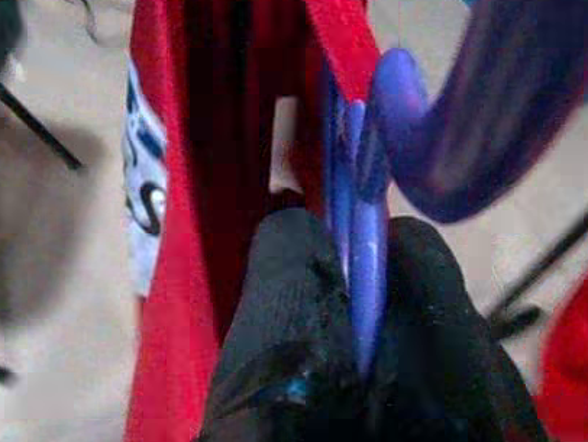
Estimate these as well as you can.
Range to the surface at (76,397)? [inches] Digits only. 33.6
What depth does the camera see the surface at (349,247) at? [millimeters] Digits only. 74
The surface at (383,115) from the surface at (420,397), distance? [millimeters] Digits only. 30
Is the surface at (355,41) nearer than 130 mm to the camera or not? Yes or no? Yes.
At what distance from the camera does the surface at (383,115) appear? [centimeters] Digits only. 6.5
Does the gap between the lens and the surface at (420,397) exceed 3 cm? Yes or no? Yes.
